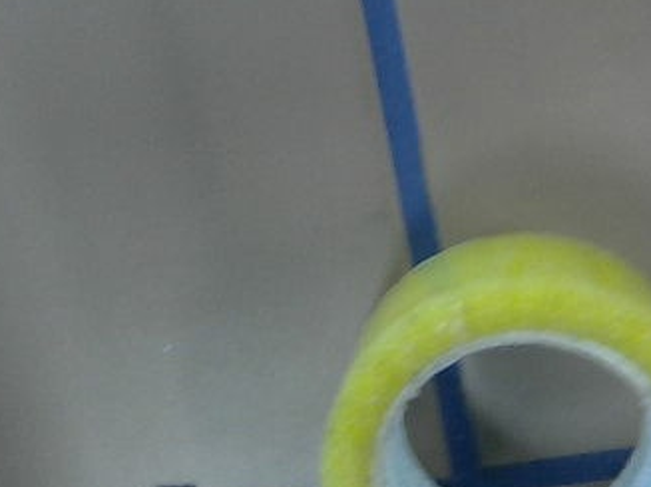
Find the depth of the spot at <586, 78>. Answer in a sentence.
The distance between the lens and the spot at <586, 78> is 261 mm.

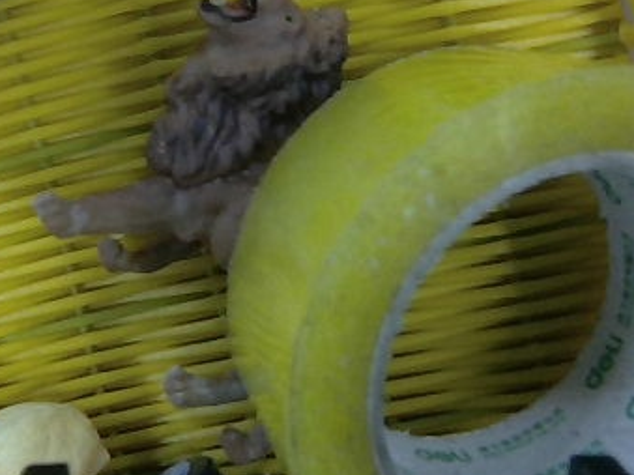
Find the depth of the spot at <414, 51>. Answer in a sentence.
The distance between the lens and the spot at <414, 51> is 215 mm.

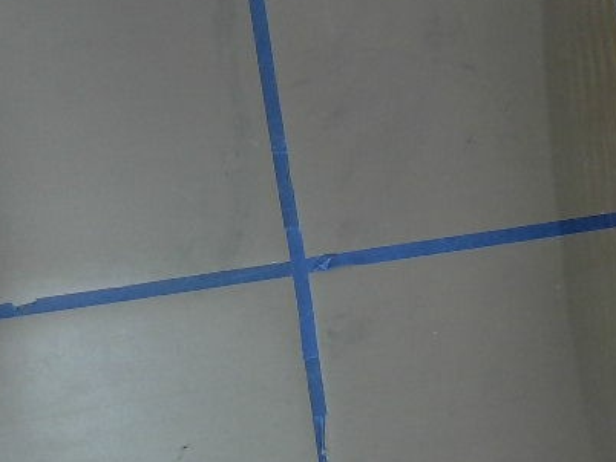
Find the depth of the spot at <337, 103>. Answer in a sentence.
The distance between the lens and the spot at <337, 103> is 465 mm.

